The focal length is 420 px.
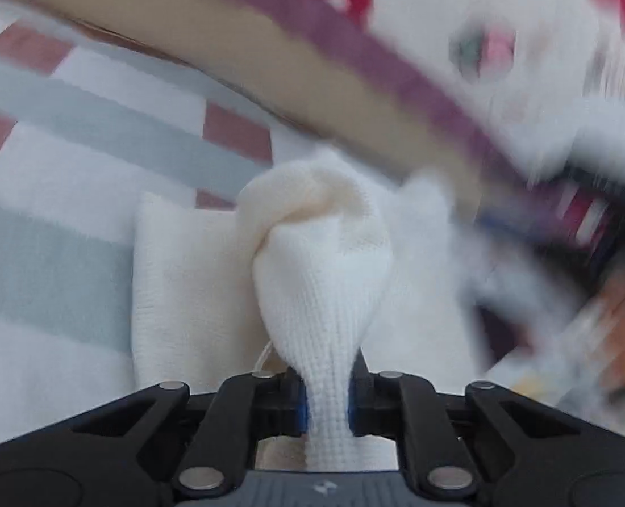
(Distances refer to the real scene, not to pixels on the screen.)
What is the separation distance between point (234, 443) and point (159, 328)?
11.9 cm

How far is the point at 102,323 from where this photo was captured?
175 mm

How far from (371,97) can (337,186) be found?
0.300 m

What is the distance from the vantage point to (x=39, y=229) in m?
0.180

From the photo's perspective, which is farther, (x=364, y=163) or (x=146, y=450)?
(x=364, y=163)

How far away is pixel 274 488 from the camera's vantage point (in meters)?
0.059

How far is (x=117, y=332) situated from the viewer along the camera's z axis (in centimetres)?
17.7

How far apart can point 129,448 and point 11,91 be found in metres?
0.269

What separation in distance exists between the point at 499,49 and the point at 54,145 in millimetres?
454

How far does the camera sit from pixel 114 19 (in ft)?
1.099

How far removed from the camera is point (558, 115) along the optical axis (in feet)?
1.598

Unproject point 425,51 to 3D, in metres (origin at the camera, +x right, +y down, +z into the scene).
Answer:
(0.122, -0.220, 0.409)

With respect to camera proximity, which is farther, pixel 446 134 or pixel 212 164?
pixel 446 134

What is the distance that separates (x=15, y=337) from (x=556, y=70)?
23.23 inches

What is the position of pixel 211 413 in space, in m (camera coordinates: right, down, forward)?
(-0.021, 0.033, 0.081)

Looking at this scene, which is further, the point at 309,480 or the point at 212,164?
the point at 212,164

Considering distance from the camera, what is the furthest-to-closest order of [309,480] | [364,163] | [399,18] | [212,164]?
1. [364,163]
2. [399,18]
3. [212,164]
4. [309,480]

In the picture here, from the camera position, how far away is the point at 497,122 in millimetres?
488

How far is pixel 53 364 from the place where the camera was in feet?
0.487

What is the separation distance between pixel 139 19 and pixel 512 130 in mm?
468

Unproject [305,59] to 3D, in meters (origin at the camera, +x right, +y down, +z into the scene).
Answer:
(-0.008, -0.201, 0.406)

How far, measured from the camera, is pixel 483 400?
8.5 cm

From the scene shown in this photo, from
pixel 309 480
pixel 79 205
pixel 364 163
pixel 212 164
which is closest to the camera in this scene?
pixel 309 480
